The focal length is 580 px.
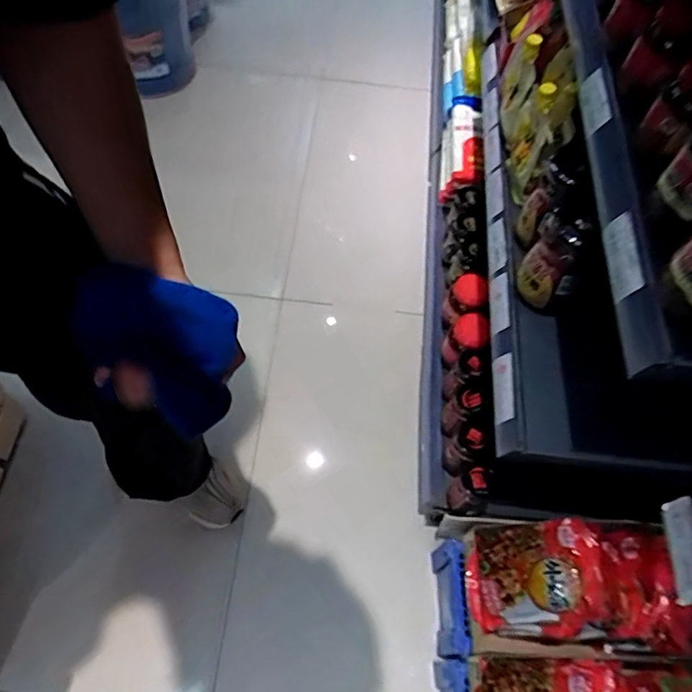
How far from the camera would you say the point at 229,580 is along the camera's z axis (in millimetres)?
1039

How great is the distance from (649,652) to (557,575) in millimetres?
154

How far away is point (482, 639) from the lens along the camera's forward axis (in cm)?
85.0

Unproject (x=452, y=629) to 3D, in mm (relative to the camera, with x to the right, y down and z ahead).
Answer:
(164, 439, 893)

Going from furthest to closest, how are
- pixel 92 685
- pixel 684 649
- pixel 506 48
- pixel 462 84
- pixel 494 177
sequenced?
pixel 462 84 > pixel 506 48 > pixel 494 177 > pixel 92 685 > pixel 684 649

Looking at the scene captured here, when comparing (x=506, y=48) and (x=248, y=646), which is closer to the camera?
(x=248, y=646)

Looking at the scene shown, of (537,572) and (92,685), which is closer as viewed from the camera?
(537,572)

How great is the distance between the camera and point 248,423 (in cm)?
112.0

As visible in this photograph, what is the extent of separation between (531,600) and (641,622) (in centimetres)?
13.7

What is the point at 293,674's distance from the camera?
3.175ft

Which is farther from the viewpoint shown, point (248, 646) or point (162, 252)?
point (248, 646)

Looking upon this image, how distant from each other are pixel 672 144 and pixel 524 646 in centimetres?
69.0

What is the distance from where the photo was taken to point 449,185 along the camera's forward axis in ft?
4.47

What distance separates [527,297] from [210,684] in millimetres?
799

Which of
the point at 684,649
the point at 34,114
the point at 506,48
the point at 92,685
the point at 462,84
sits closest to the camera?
the point at 34,114

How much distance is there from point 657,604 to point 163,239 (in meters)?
0.77

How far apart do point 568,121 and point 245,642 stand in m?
1.03

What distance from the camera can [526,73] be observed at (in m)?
1.05

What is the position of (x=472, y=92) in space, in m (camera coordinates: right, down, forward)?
(0.344, -0.690, 1.572)

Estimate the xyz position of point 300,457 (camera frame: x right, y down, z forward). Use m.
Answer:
(-0.199, 0.484, 2.513)

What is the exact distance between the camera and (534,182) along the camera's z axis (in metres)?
0.95

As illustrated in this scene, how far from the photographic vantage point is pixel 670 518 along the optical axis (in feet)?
1.89

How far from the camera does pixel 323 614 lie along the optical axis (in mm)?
1018
